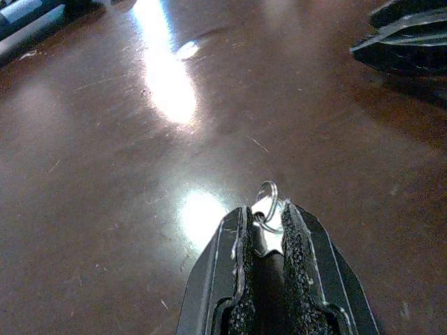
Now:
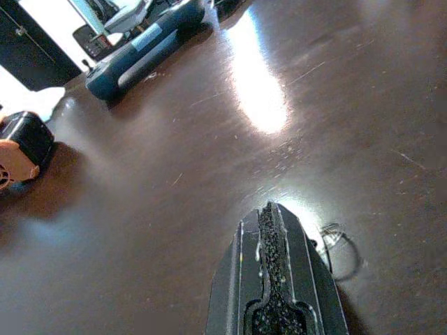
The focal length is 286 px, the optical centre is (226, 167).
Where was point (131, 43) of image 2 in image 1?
[1, 12]
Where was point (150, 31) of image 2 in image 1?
[27, 2]
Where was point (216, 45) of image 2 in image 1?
[107, 27]
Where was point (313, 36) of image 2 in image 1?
[198, 32]
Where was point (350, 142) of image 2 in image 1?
[217, 129]
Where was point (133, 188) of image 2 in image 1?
[1, 178]
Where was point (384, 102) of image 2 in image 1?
[246, 96]
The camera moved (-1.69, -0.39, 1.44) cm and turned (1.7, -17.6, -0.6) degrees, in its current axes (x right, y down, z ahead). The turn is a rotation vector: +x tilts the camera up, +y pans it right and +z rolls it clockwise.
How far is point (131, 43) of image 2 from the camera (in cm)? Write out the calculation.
Same point in image 1: (1, 12)
Lens distortion: small
Corrected for the turn = (1, 12) rotated by (-1.7, 17.6, 0.6) degrees = (122, 45)
Disparity in x = 122 − 131 = -9 px, too small to triangulate
Depth ≈ 36.6 cm
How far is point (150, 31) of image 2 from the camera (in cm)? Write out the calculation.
Same point in image 1: (27, 2)
Lens distortion: small
Corrected for the turn = (27, 2) rotated by (-1.7, 17.6, 0.6) degrees = (141, 34)
Disparity in x = 141 − 150 = -9 px, too small to triangulate
Depth ≈ 37.1 cm
